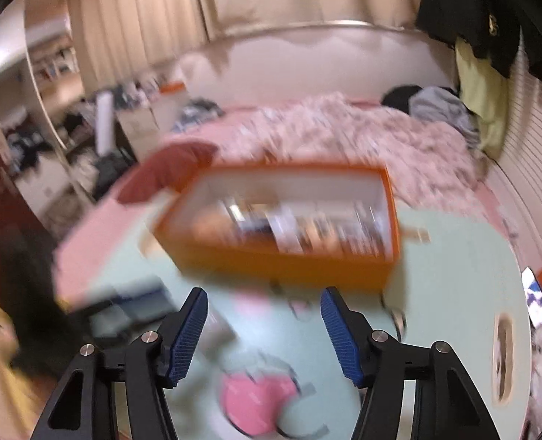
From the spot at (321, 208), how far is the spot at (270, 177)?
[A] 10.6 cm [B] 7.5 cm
B
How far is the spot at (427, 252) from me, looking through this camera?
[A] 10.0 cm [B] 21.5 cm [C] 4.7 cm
B
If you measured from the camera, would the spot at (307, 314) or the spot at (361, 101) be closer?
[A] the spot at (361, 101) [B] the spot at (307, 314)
B
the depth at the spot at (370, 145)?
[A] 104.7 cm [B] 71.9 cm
B
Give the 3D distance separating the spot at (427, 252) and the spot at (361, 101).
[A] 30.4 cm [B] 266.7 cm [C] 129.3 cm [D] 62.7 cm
C
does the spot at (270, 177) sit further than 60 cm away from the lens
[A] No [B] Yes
A
